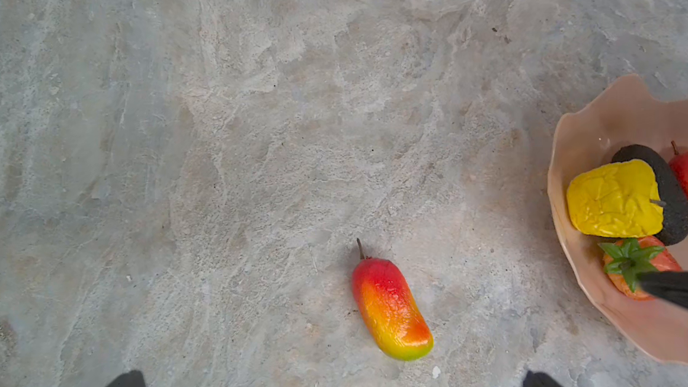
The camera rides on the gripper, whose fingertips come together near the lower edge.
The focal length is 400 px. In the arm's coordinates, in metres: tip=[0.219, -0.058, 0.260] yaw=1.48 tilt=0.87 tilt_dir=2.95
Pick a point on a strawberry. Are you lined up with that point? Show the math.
Strawberry: at (634, 257)
Going straight down, the gripper lands at: (295, 349)
Offset right in the picture ≈ 0.296 m
Offset up in the picture ≈ 0.068 m
Picture right, in the arm's axes = (cos(yaw), sin(yaw)) = (cos(1.48), sin(1.48)) = (0.091, 0.996)
Picture up, in the arm's axes = (-sin(yaw), cos(yaw)) = (-0.996, 0.091)
Move = offset right × picture right + offset up × picture up = 0.296 × (0.091, 0.996) + 0.068 × (-0.996, 0.091) = (-0.041, 0.301) m
New position = tip + move = (0.219, -0.058) + (-0.041, 0.301) = (0.178, 0.243) m
Length of the move = √((-0.041)² + 0.301²) = 0.304 m
Lined up (within 0.02 m)? 0.304 ≥ 0.02, so no
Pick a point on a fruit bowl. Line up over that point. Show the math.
Fruit bowl: at (626, 117)
Going straight down, the gripper lands at: (295, 349)
Offset right in the picture ≈ 0.333 m
Offset up in the picture ≈ 0.203 m
Picture right, in the arm's axes = (cos(yaw), sin(yaw)) = (cos(1.48), sin(1.48)) = (0.091, 0.996)
Picture up, in the arm's axes = (-sin(yaw), cos(yaw)) = (-0.996, 0.091)
Move = offset right × picture right + offset up × picture up = 0.333 × (0.091, 0.996) + 0.203 × (-0.996, 0.091) = (-0.172, 0.350) m
New position = tip + move = (0.219, -0.058) + (-0.172, 0.350) = (0.047, 0.292) m
Length of the move = √((-0.172)² + 0.350²) = 0.390 m
Lined up before moving (within 0.02 m)? 0.390 ≥ 0.02, so no
